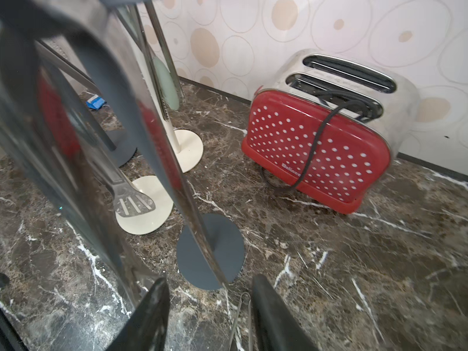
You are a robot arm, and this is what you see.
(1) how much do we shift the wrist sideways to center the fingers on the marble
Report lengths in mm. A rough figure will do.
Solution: Right: 298 millimeters.
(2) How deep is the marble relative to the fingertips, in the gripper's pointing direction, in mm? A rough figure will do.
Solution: 181 millimeters.
